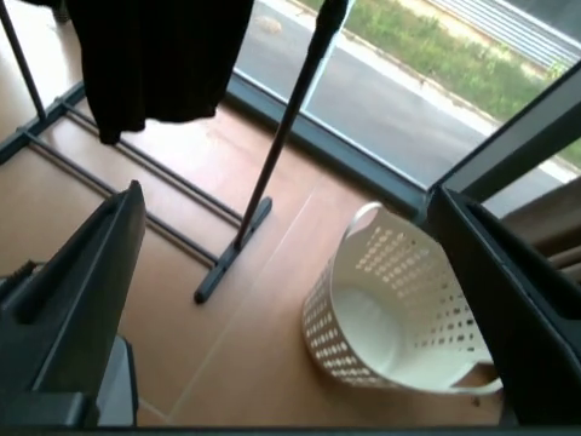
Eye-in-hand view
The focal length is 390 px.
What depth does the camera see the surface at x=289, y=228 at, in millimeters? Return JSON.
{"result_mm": 1265}
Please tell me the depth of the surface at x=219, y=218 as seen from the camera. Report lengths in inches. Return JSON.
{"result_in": 48}
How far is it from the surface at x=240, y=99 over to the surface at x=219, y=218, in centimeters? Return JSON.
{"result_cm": 44}
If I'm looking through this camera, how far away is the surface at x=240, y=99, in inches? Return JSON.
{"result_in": 53}
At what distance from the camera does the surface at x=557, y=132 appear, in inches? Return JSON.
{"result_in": 34}
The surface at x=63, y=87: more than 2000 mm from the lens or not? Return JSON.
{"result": false}
